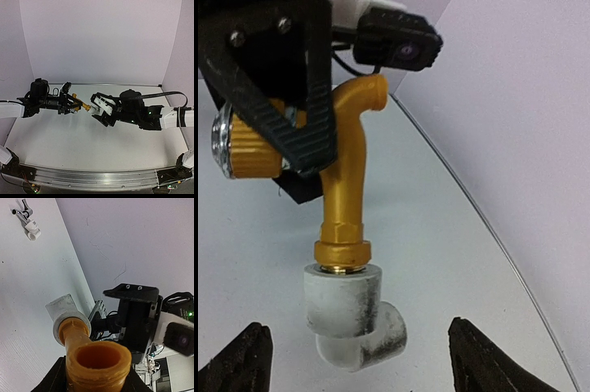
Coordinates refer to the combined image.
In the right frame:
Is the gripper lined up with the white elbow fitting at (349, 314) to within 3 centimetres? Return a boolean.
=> True
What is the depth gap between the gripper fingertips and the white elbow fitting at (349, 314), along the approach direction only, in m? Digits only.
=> 0.018
